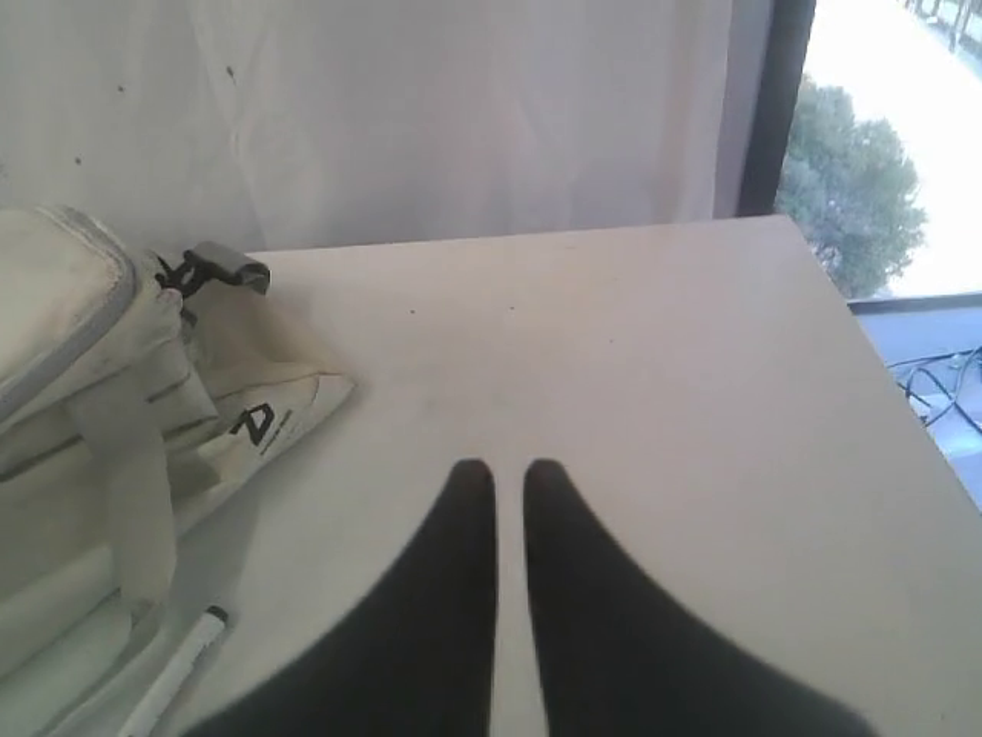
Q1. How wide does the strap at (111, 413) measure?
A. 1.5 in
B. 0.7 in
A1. A.

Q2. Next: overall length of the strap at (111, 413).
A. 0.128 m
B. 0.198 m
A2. A.

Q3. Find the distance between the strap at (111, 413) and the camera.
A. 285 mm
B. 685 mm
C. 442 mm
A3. C.

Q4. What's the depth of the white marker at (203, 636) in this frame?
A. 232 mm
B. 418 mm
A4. B.

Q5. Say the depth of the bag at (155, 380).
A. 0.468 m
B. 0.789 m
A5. A.

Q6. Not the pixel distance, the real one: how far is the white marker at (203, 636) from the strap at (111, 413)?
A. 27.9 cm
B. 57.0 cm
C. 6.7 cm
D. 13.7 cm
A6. D.

